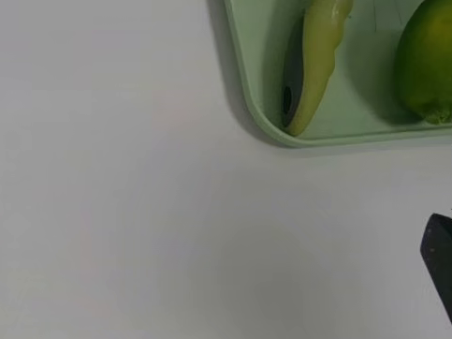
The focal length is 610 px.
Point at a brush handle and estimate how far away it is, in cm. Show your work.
Location: (315, 42)
Opposite edges: (294, 34), (337, 47)
Size in pixels = sqrt((337 - 294)^2 + (47 - 34)^2) = 45 px
Physical size ≈ 2.6 cm
Depth = focal length * physical size / size in pixels = 610 * 2.6 / 45 = 35.2 cm
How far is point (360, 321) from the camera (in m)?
0.344
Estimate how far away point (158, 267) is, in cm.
32.1
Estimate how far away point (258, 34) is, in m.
0.362
